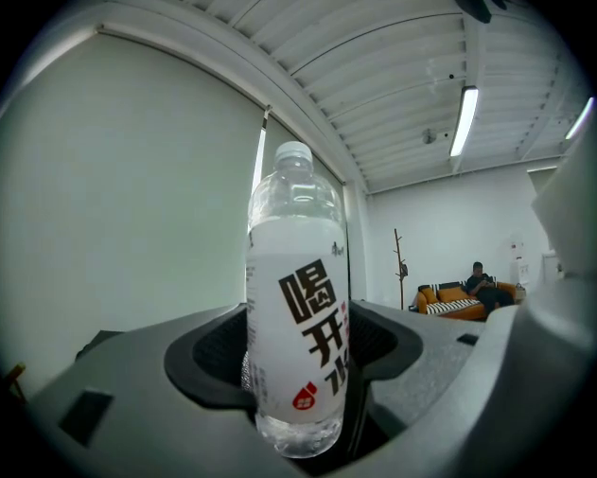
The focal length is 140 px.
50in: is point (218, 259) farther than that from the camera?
no

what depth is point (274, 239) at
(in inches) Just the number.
3.4

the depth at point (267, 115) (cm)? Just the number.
102.6

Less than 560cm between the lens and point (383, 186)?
yes

